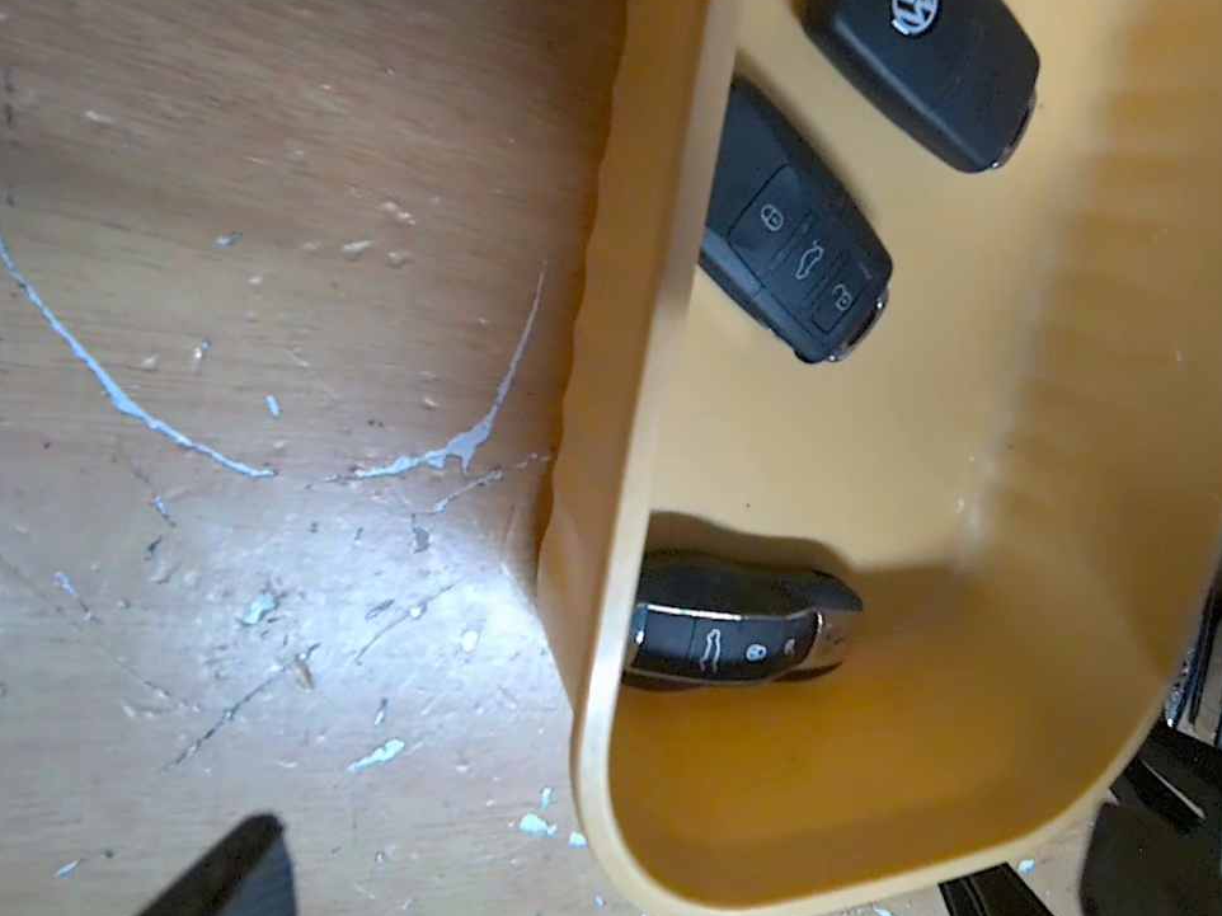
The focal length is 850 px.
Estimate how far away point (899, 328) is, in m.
0.239
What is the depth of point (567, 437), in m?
0.182
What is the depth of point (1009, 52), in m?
0.208
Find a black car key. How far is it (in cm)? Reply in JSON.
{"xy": [797, 262], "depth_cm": 19.5}
